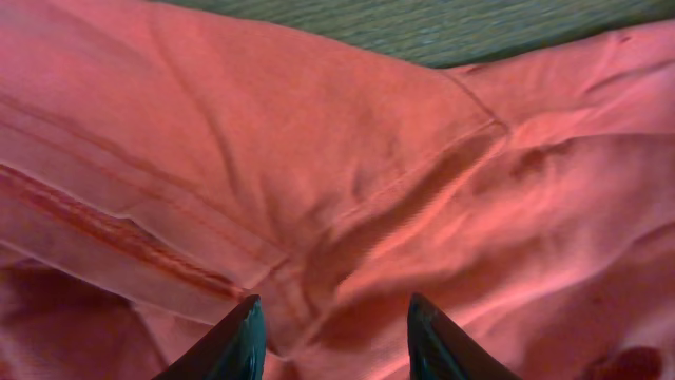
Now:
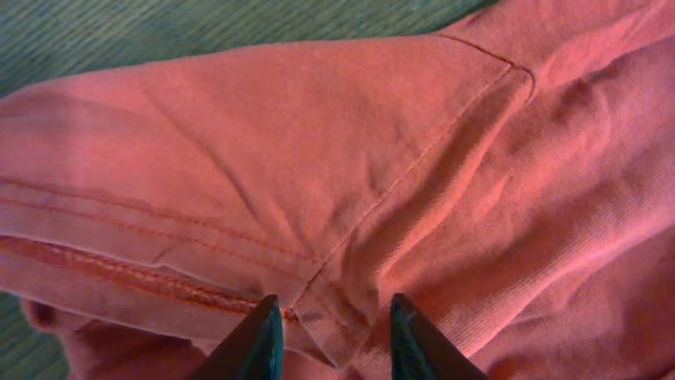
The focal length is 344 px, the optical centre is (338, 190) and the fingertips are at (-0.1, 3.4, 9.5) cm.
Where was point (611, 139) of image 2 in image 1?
[549, 204]
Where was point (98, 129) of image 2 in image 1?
[87, 54]
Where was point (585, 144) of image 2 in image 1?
[531, 202]
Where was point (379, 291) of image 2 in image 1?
[338, 290]
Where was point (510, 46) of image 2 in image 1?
[498, 103]
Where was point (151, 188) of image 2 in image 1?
[132, 134]
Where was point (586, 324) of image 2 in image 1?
[498, 353]
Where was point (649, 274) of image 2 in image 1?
[550, 321]
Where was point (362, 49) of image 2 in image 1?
[378, 63]
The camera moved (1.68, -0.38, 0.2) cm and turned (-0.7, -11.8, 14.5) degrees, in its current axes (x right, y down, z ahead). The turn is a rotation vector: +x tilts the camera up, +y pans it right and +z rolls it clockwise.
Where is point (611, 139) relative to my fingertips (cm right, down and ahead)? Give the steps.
Same point in image 1: (549, 204)
Lens distortion: small
Corrected for the turn = (549, 204) rotated by (0.7, 11.8, -14.5) degrees = (657, 129)
Disparity in x = 657 - 611 = 46 px
Pixels from centre = 657 - 338 = 319 px
Depth = (focal length * move right - pixels from centre * move ahead) / disparity = (344 * 1.68 - 319 * 0.2) / 46 = (577.92 - 63.8) / 46 = 514.12 / 46 = 11.2 cm
Right of the camera = (x - centre x) * depth / focal length = (611 - 338) * 11.2 / 344 = 8.9 cm
Down from the camera = (y - centre y) * depth / focal length = (139 - 190) * 11.2 / 344 = -1.7 cm
From the fingertips = (right, down, depth) - fingertips = (8.9, -1.7, 11.2) - (-0.1, 3.4, 9.5) = (9.0, -5.1, 1.7) cm
Between the fingers? no
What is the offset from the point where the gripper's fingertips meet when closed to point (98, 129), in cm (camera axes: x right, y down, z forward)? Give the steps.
Same point in image 1: (87, 54)
Lens distortion: small
Corrected for the turn = (87, 54) rotated by (0.7, 11.8, -14.5) degrees = (159, 117)
Disparity in x = 159 - 98 = 61 px
Pixels from centre = 159 - 338 = -179 px
Depth = (focal length * move right - pixels from centre * move ahead) / disparity = (344 * 1.68 - (-179) * 0.2) / 61 = (577.92 - (-35.8)) / 61 = 613.72 / 61 = 10.1 cm
Right of the camera ~ -7.2 cm
Down from the camera ~ -1.8 cm
From the fingertips = (right, down, depth) - fingertips = (-7.2, -1.8, 10.1) - (-0.1, 3.4, 9.5) = (-7.1, -5.2, 0.6) cm
Between the fingers? no
